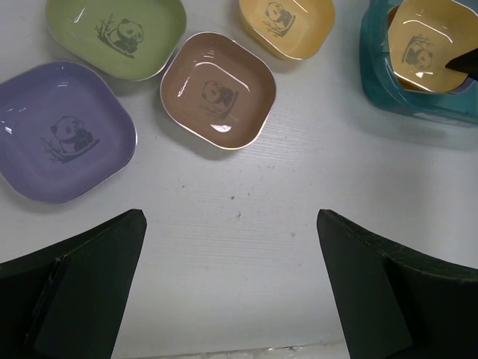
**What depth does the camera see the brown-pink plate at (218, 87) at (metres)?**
0.418 m

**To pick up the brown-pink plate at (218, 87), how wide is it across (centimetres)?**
14.4 cm

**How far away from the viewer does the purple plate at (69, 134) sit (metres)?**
0.349 m

